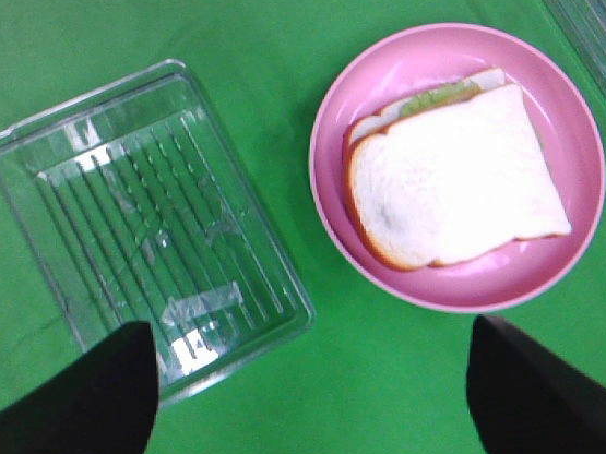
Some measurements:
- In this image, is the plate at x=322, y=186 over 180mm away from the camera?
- Yes.
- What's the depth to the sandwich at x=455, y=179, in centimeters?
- 35cm.
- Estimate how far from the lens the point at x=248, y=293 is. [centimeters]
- 38cm.
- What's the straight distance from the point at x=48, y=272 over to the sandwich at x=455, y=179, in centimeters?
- 28cm.
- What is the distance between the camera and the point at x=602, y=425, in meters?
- 0.08m.
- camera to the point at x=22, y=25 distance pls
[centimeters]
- 39cm.
